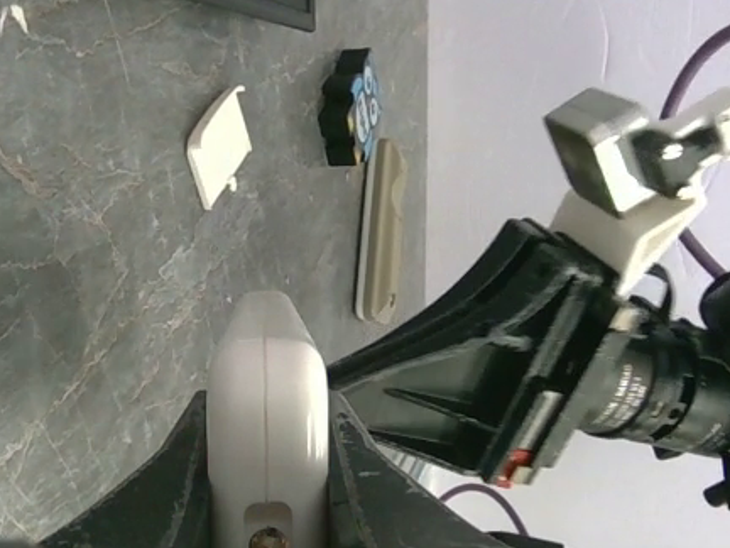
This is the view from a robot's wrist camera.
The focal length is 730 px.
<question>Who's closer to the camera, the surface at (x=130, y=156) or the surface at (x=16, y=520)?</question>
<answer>Pretty sure it's the surface at (x=16, y=520).</answer>
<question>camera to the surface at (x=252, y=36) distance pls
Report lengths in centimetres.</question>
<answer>That's 34.1 cm.</answer>
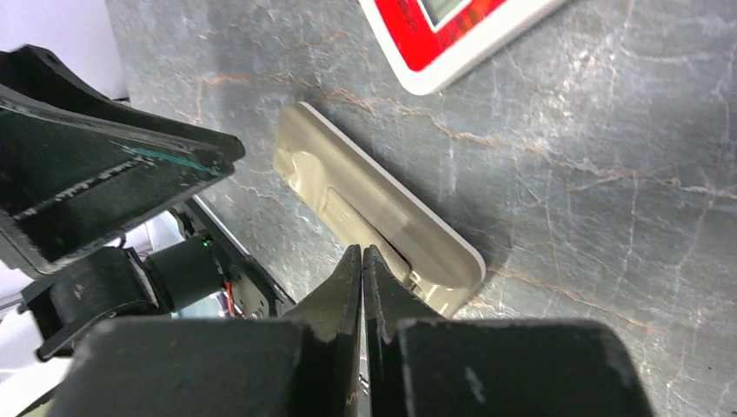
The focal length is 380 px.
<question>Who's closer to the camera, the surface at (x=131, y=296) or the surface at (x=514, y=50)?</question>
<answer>Pretty sure it's the surface at (x=514, y=50).</answer>
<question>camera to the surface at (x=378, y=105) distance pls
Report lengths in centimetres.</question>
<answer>That's 16.8 cm.</answer>
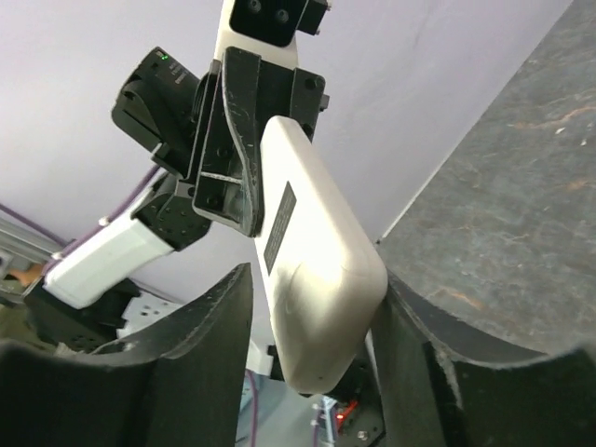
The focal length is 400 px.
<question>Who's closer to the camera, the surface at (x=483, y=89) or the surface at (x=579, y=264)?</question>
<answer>Pretty sure it's the surface at (x=579, y=264).</answer>
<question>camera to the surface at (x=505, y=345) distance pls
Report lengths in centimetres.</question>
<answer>That's 7.4 cm.</answer>
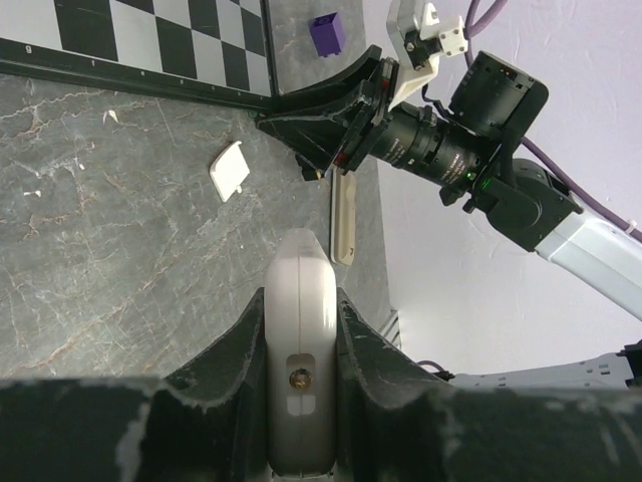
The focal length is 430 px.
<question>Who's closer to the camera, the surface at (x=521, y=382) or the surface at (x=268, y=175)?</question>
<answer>Pretty sure it's the surface at (x=268, y=175).</answer>
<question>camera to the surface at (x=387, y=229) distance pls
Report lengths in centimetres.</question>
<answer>That's 84.9 cm.</answer>
